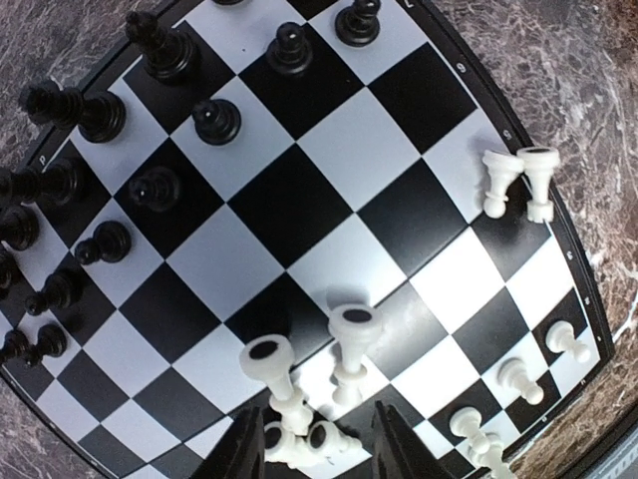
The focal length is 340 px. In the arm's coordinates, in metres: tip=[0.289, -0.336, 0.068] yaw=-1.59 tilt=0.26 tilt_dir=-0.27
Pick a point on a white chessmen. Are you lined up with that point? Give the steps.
White chessmen: at (512, 374)
Where the gripper would land: (311, 364)
Error right in the image ≈ 0.091 m
Error up in the image ≈ -0.014 m
Image right, in the arm's axes = (cos(yaw), sin(yaw)) = (cos(-1.59), sin(-1.59)) = (-0.019, -1.000)
Image up, in the arm's axes = (-sin(yaw), cos(yaw)) = (1.000, -0.019)
Move = error right * image right + error up * image up = 0.091 * (-0.019, -1.000) + (-0.014) * (1.000, -0.019) = (-0.016, -0.091) m
Target = tip + move = (0.289, -0.336) + (-0.016, -0.091) = (0.273, -0.427) m
Length of the move = sqrt((-0.016)^2 + (-0.091)^2) = 0.092 m
Lined up (within 0.02 m)? 0.092 >= 0.02, so no
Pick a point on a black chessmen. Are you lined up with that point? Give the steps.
Black chessmen: at (357, 27)
Where the gripper would land: (311, 364)
Error right in the image ≈ 0.018 m
Error up in the image ≈ 0.121 m
Image right, in the arm's axes = (cos(yaw), sin(yaw)) = (cos(-1.59), sin(-1.59)) = (-0.019, -1.000)
Image up, in the arm's axes = (-sin(yaw), cos(yaw)) = (1.000, -0.019)
Move = error right * image right + error up * image up = 0.018 * (-0.019, -1.000) + 0.121 * (1.000, -0.019) = (0.121, -0.020) m
Target = tip + move = (0.289, -0.336) + (0.121, -0.020) = (0.410, -0.356) m
Length of the move = sqrt(0.121^2 + (-0.020)^2) = 0.123 m
Lined up (within 0.02 m)? 0.123 >= 0.02, so no
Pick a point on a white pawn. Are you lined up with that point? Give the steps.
White pawn: at (503, 167)
Where the gripper would land: (311, 364)
Error right in the image ≈ 0.069 m
Error up in the image ≈ 0.074 m
Image right, in the arm's axes = (cos(yaw), sin(yaw)) = (cos(-1.59), sin(-1.59)) = (-0.019, -1.000)
Image up, in the arm's axes = (-sin(yaw), cos(yaw)) = (1.000, -0.019)
Move = error right * image right + error up * image up = 0.069 * (-0.019, -1.000) + 0.074 * (1.000, -0.019) = (0.073, -0.070) m
Target = tip + move = (0.289, -0.336) + (0.073, -0.070) = (0.362, -0.406) m
Length of the move = sqrt(0.073^2 + (-0.070)^2) = 0.101 m
Lined up (within 0.02 m)? 0.101 >= 0.02, so no
